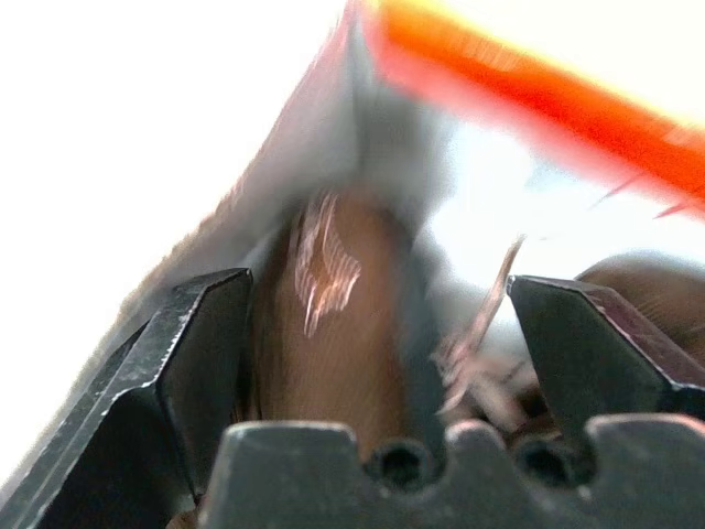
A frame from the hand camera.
- How far apart, point to point, are the point at [249, 434] and the brown shoe at pixel [331, 331]? (in centimetres)
= 4.6
- Looking at this photo, what's the depth of the brown shoe at pixel [331, 331]? (in centimetres)
= 9.8
- Depth reading at the point at [561, 334]? (in centimetres)
= 8.5
- Is the camera more than 20 cm away from the point at [296, 351]?
= no
- How far is the point at [355, 315] from me, looking through this camera? (in centimetres)
= 9.9
- Can you tell if the point at [389, 419] is more than 4 cm away from the camera?
= yes
